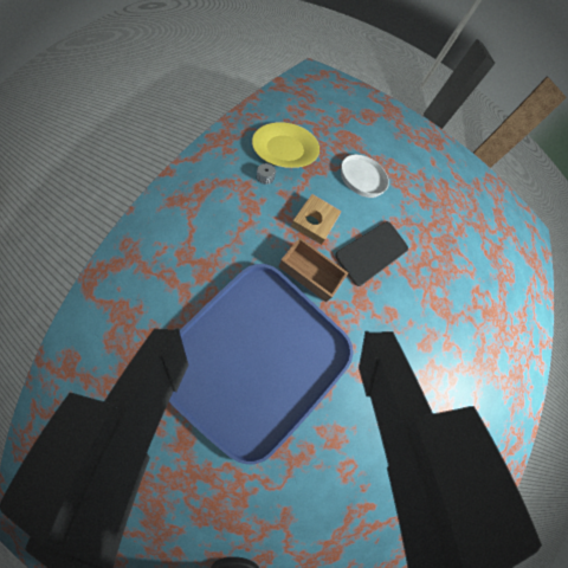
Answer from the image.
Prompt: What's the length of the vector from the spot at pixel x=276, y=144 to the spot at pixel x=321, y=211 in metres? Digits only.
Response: 0.198

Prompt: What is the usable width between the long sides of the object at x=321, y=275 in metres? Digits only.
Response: 0.045

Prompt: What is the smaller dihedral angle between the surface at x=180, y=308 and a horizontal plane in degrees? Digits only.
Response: 0

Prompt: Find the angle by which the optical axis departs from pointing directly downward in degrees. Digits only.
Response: 20

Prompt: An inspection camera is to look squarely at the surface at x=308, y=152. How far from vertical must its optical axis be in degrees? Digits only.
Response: 23

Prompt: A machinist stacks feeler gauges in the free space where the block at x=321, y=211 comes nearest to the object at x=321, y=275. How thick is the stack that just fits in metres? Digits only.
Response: 0.028

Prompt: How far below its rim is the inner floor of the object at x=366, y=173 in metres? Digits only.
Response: 0.013

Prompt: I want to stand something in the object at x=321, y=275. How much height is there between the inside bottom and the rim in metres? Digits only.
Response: 0.029

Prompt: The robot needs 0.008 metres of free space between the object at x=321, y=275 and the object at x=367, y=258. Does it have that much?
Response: yes

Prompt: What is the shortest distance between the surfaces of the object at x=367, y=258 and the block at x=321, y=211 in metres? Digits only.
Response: 0.030

